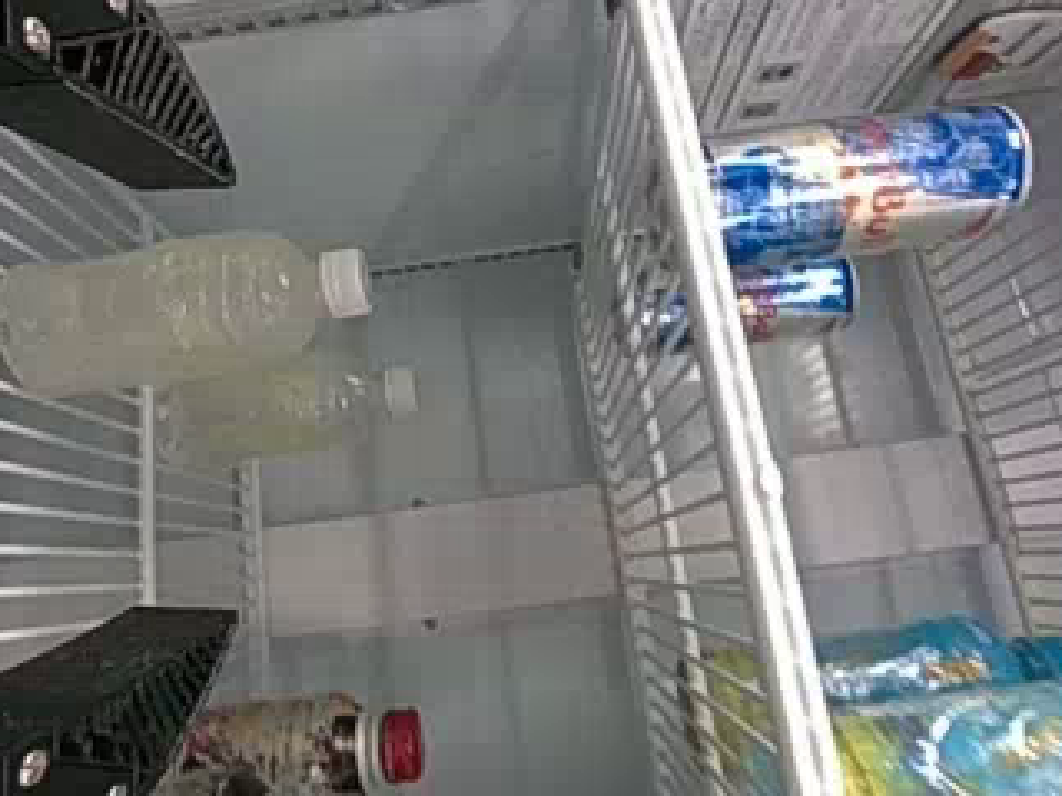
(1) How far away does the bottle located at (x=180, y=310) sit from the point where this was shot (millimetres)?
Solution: It's about 296 mm away.
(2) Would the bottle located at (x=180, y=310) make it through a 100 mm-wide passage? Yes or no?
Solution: yes
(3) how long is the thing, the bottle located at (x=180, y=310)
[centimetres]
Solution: I'd say 15.6 cm.
